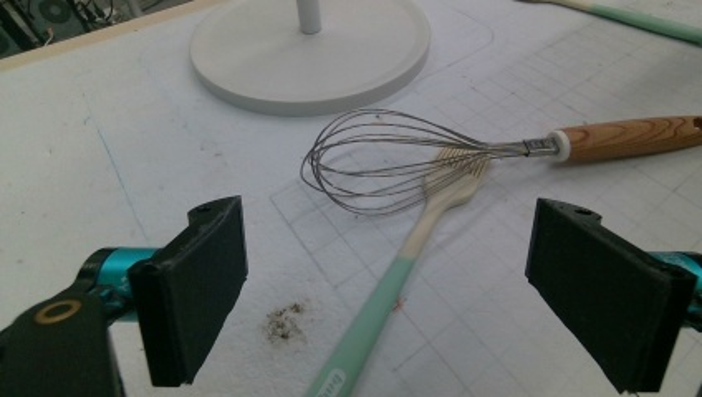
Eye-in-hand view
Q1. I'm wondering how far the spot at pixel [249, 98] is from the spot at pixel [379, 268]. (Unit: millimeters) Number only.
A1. 158

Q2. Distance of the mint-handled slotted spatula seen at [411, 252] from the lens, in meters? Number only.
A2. 0.188

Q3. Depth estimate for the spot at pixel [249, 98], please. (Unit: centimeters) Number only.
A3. 25.9

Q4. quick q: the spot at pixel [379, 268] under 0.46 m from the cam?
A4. Yep.

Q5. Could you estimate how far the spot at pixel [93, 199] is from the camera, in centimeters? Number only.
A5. 22.0

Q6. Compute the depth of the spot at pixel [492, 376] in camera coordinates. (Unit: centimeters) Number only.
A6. 15.5

